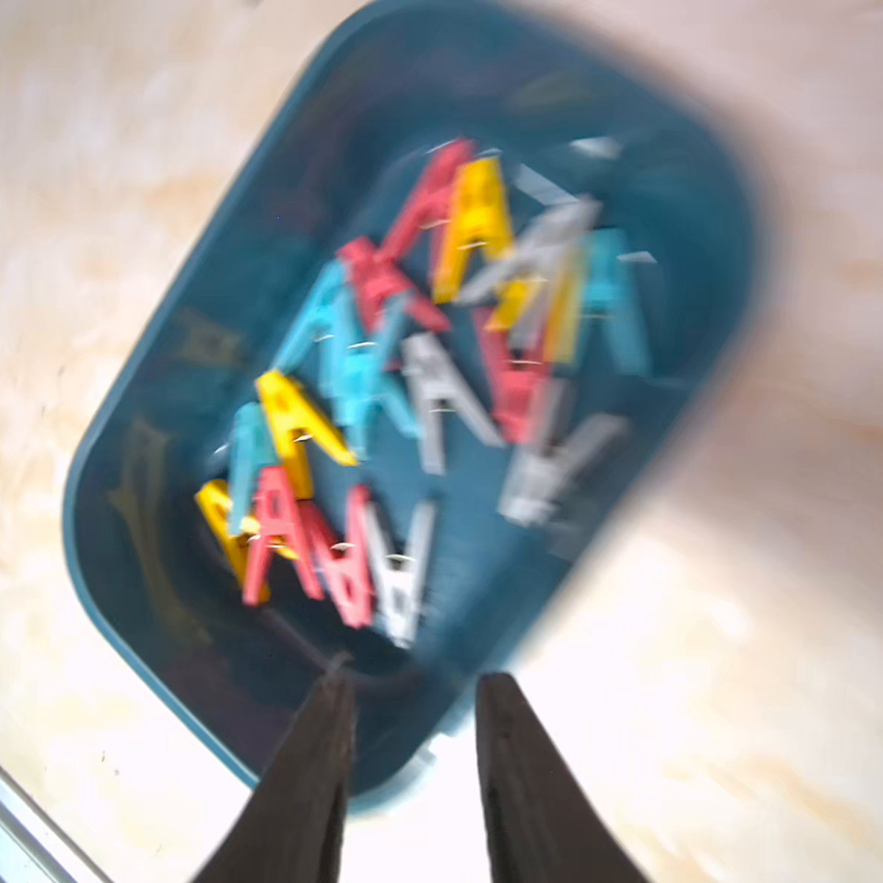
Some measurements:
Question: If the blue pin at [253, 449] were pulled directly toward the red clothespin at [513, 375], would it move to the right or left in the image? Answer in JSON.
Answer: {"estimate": "right"}

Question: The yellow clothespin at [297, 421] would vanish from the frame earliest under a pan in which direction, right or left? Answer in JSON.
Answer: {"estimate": "right"}

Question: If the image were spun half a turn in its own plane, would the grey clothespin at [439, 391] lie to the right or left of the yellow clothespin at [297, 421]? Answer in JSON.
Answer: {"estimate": "left"}

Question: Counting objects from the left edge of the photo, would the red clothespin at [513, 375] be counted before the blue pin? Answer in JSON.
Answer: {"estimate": "no"}

